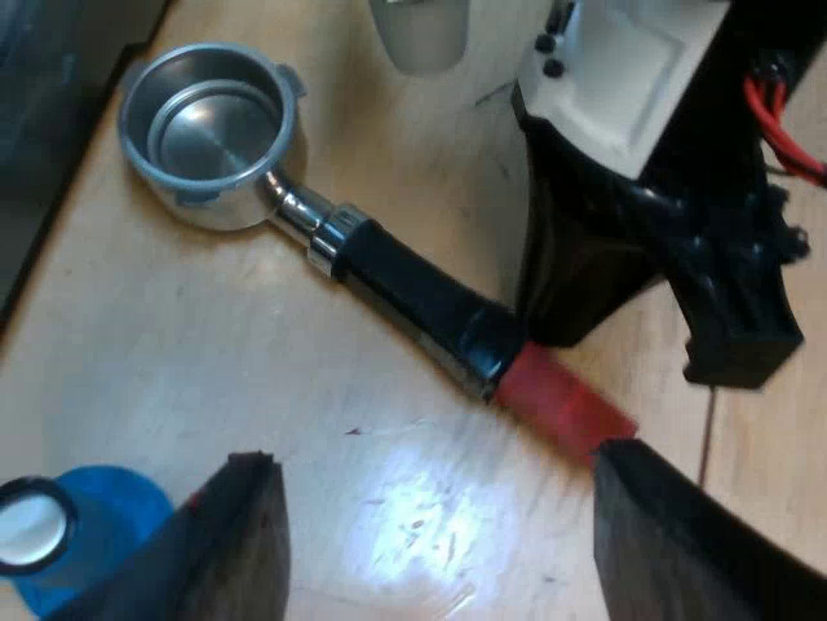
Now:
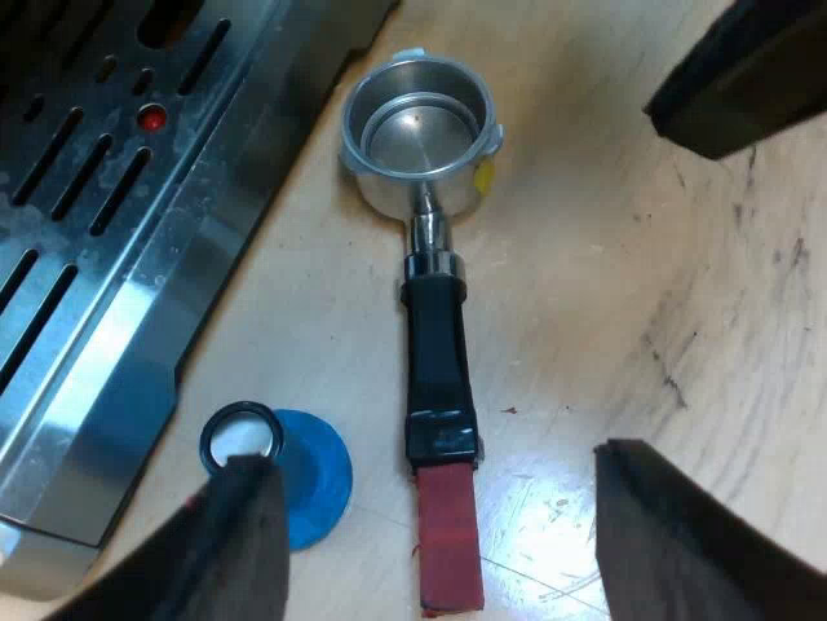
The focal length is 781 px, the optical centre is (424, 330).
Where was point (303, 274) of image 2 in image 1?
[98, 304]
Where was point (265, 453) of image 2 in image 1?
[57, 539]
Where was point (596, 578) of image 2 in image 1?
[460, 601]
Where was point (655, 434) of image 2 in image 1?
[505, 437]
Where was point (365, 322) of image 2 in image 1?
[178, 352]
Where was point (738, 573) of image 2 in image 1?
on the gripper
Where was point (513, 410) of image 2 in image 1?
[356, 432]
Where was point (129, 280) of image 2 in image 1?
out of view
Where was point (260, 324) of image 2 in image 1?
[50, 367]
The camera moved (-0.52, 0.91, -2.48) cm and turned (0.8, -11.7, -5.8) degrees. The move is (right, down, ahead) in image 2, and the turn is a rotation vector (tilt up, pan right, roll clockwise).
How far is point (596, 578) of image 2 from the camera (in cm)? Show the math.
Match in image 1: (460, 601)
Lens distortion: small
Without the rotation = (460, 601) rotated by (-0.8, 11.7, 5.8) degrees = (594, 631)
Parallax in y = 631 − 578 = 53 px
Pixels from centre = 631 − 330 = 301 px
Depth = (focal length × move down − pixels from centre × move ahead) ÷ parallax = (781 × 0.91 − 301 × (-2.48)) ÷ 53 = (710.71 − (-746.48)) ÷ 53 = 1457.19 ÷ 53 = 27.5 cm
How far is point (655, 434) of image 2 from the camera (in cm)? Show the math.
Match in image 1: (505, 437)
Lens distortion: small
Without the rotation = (505, 437) rotated by (-0.8, 11.7, 5.8) degrees = (660, 469)
Parallax in y = 469 − 434 = 35 px
Pixels from centre = 469 − 330 = 139 px
Depth = (focal length × move down − pixels from centre × move ahead) ÷ parallax = (781 × 0.91 − 139 × (-2.48)) ÷ 35 = (710.71 − (-344.72)) ÷ 35 = 1055.43 ÷ 35 = 30.2 cm
